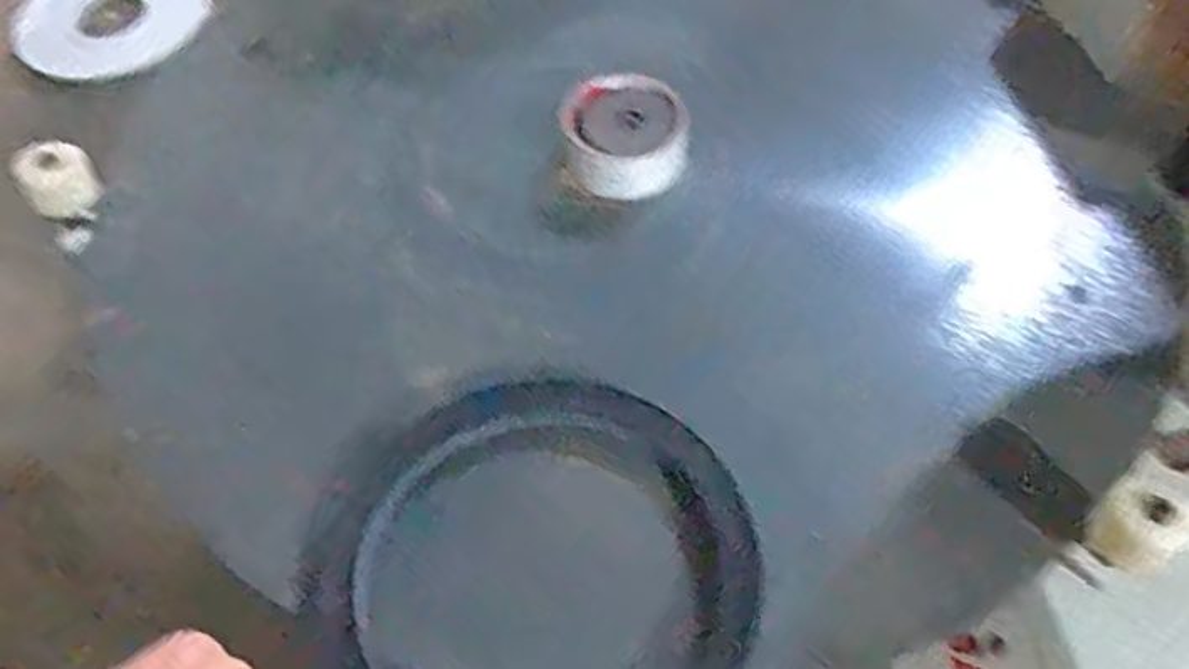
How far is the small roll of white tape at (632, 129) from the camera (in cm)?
64.6
